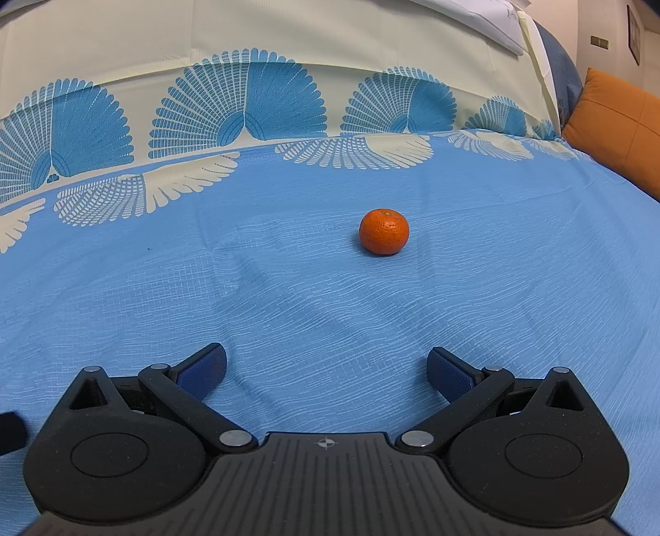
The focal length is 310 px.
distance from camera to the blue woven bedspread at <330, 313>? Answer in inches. Roughly 6.7 inches
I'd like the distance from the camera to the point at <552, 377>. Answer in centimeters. Roughly 7.4 centimeters
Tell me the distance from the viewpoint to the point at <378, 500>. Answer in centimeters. Roughly 4.1 centimeters
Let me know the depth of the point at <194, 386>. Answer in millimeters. Roughly 103 millimeters
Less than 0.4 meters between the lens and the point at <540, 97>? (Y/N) N
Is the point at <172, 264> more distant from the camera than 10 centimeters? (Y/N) Y
